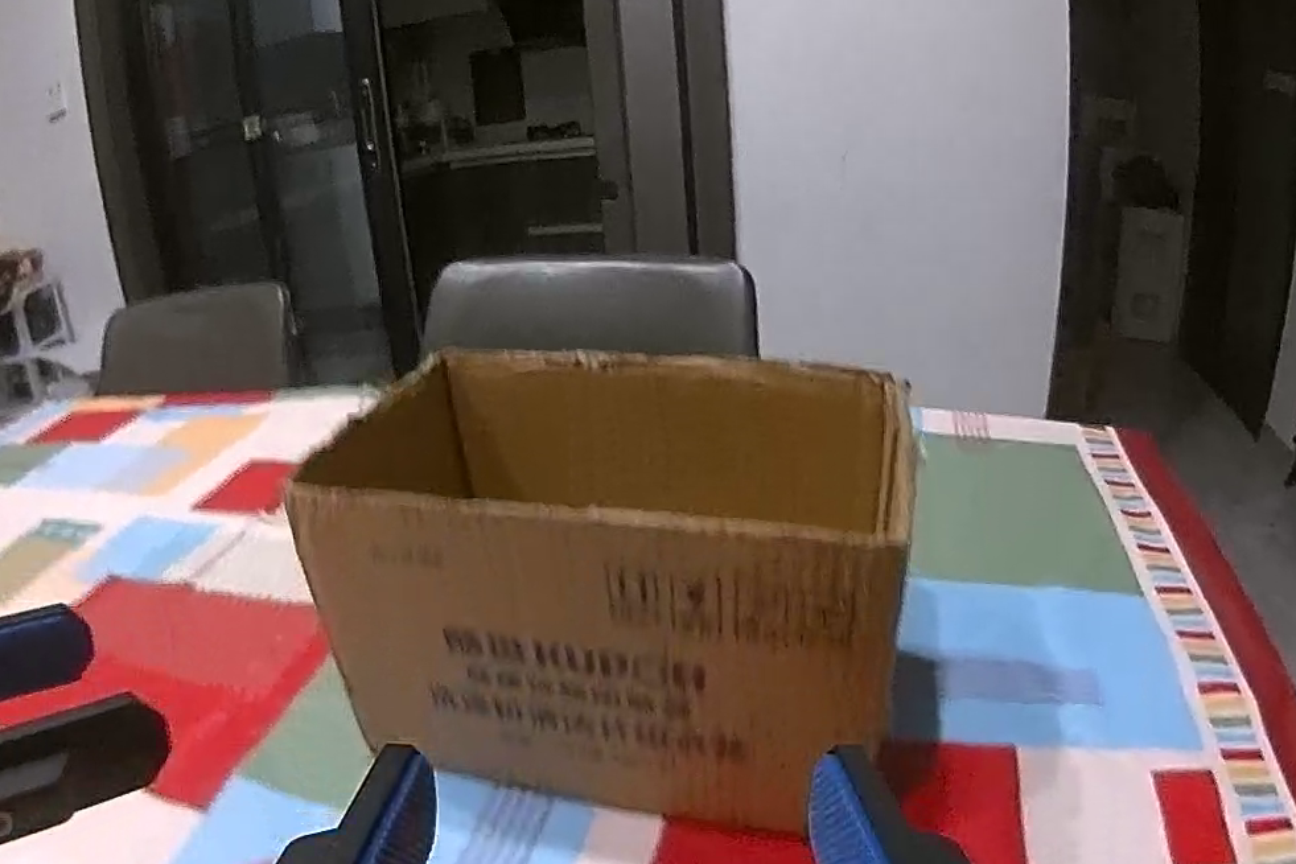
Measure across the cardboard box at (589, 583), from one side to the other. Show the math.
Real span ≈ 20.4 cm
Edge pixels: (563, 793), (617, 357)
Apparent span = √((617 - 563)² + (793 - 357)²) = 439 px
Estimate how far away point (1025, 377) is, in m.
1.362
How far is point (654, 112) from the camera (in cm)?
143.5
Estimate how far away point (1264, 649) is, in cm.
36.6
